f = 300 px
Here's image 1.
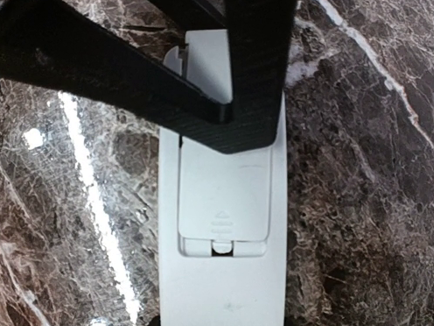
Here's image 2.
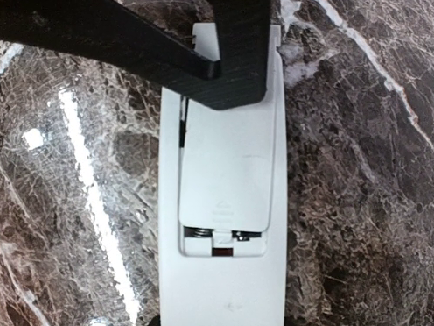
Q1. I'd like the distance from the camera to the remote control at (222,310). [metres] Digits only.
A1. 0.075

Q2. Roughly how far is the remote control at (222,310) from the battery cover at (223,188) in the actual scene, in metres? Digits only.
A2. 0.034

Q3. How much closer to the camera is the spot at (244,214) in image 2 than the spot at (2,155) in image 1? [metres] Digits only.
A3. 0.023

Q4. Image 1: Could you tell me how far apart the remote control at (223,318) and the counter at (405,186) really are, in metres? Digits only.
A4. 0.083

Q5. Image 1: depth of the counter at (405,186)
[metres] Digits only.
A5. 0.100

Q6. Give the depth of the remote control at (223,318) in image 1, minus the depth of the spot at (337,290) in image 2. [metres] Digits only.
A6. -0.021

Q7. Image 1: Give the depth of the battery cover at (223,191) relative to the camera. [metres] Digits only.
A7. 0.079

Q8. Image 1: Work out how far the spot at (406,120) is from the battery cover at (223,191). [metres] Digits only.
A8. 0.082

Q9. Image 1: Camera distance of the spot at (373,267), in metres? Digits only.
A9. 0.097

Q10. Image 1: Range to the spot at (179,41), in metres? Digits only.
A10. 0.107

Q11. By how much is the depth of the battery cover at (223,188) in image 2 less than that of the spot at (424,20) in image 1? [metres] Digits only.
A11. 0.031

